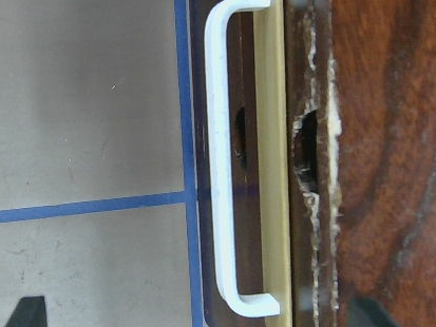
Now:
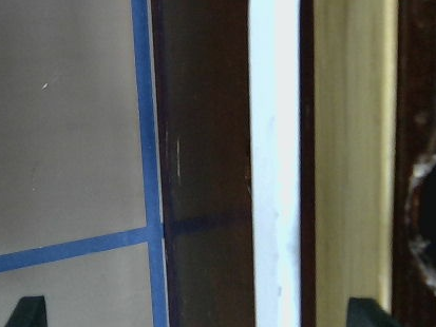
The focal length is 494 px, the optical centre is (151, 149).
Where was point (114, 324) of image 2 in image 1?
[159, 261]
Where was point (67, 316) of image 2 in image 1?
[124, 251]
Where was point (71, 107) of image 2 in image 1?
[131, 101]
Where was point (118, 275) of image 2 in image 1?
[162, 225]
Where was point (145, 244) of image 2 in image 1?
[183, 203]
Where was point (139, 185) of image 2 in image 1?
[179, 159]
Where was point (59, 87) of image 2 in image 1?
[123, 87]
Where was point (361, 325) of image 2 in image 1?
on the gripper
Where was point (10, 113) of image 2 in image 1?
[89, 105]
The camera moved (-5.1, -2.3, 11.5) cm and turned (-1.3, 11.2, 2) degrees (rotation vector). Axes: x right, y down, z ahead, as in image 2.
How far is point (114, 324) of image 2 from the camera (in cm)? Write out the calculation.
Same point in image 1: (159, 261)
Lens distortion: small
With the camera's turn undone = (159, 261) rotated by (1.3, -11.2, -2) degrees = (65, 252)
Shift in y = 252 - 324 = -72 px
Pixels from centre = 252 - 149 = 103 px
Depth = (focal length * move down - pixels from centre * move ahead) / shift = (494 * (-2.3) - 103 * 11.5) / (-72) = (-1136.2 - 1184.5) / (-72) = -2320.7 / (-72) = 32.2 cm
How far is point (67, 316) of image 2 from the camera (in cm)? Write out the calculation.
Same point in image 1: (124, 251)
Lens distortion: small
With the camera's turn undone = (124, 251) rotated by (1.3, -11.2, -2) degrees = (29, 245)
Shift in y = 245 - 316 = -71 px
Pixels from centre = 245 - 149 = 96 px
Depth = (focal length * move down - pixels from centre * move ahead) / shift = (494 * (-2.3) - 96 * 11.5) / (-71) = (-1136.2 - 1104) / (-71) = -2240.2 / (-71) = 31.6 cm
